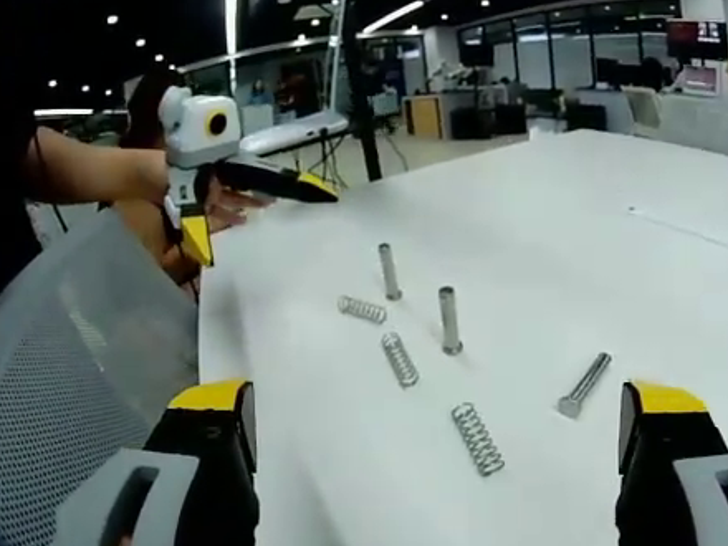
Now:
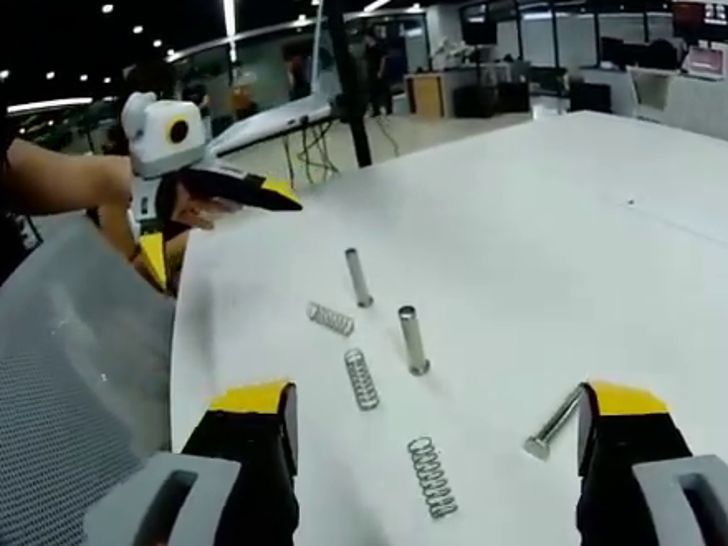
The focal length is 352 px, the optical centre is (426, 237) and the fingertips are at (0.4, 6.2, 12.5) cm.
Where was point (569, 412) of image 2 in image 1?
[597, 374]
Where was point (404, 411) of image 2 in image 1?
[442, 385]
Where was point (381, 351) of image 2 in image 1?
[415, 335]
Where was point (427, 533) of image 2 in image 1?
[474, 489]
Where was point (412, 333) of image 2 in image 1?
[449, 314]
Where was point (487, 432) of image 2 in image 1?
[521, 397]
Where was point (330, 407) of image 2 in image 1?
[370, 385]
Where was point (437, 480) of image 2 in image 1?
[483, 441]
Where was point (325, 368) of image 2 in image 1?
[360, 352]
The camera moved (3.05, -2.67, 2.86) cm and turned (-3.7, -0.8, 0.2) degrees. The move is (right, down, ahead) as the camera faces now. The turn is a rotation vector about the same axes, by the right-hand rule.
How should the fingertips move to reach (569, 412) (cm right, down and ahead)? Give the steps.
In image 1: (597, 374)
Lens distortion: too large to triangulate
Depth by eye ≈ 19.2 cm
Right of the camera ≈ 9.2 cm
Down from the camera ≈ 11.2 cm
From the fingertips = (right, down, depth) - fingertips = (9.2, 11.2, 19.2) - (0.4, 6.2, 12.5) = (8.8, 5.0, 6.7) cm
If I closed now, would that point be between the fingertips? no
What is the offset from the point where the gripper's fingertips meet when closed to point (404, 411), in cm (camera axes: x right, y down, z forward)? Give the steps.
In image 1: (442, 385)
Lens distortion: too large to triangulate
Depth by eye ≈ 21.6 cm
Right of the camera ≈ -1.5 cm
Down from the camera ≈ 11.7 cm
From the fingertips = (right, down, depth) - fingertips = (-1.5, 11.7, 21.6) - (0.4, 6.2, 12.5) = (-1.9, 5.5, 9.1) cm
If I closed now, would that point be between the fingertips? no
